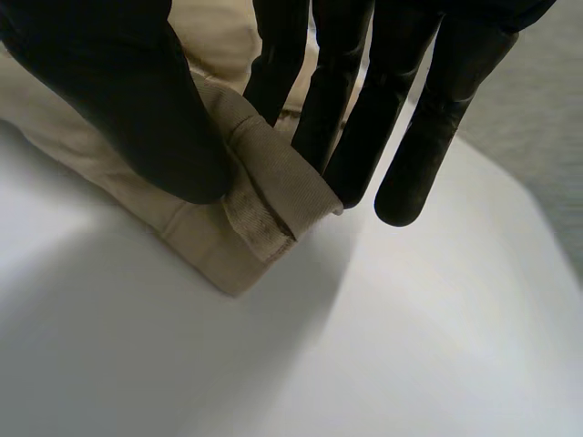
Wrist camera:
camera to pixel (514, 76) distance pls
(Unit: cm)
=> The camera is 58.0 cm from pixel (514, 76).
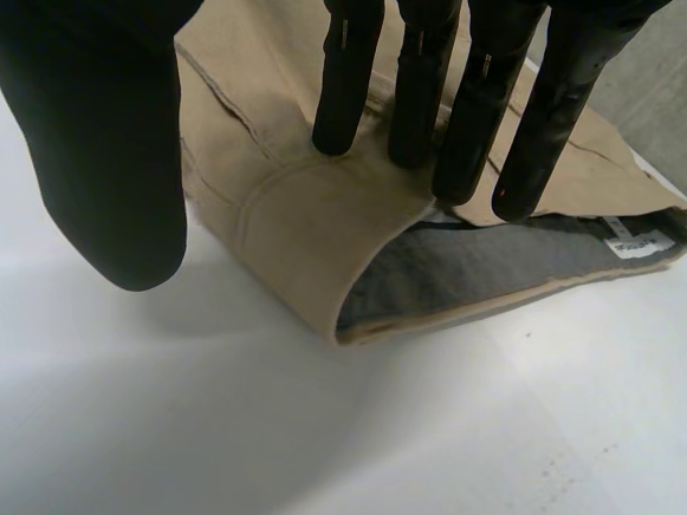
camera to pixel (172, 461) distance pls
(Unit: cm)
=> The camera is 11.0 cm from pixel (172, 461).
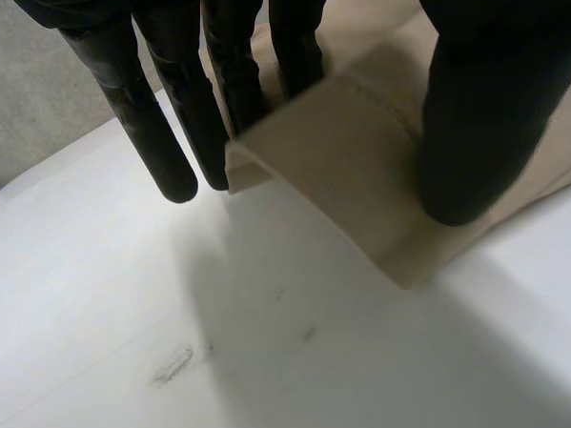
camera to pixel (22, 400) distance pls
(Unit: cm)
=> The camera is 16.3 cm from pixel (22, 400).
